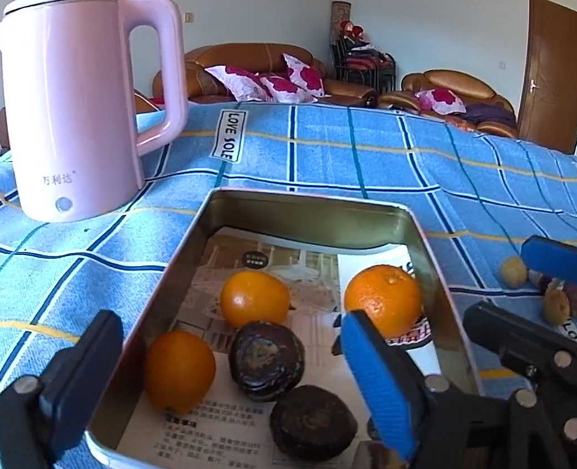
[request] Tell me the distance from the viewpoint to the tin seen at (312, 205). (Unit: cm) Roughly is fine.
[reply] Approx. 25 cm
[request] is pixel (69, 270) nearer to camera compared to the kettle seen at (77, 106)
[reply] Yep
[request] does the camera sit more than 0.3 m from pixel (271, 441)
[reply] Nope
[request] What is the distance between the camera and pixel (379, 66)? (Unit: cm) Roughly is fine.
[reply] Approx. 351 cm
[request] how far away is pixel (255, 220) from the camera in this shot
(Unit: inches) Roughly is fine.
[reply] Approx. 10 in
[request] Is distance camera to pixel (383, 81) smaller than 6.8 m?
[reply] Yep
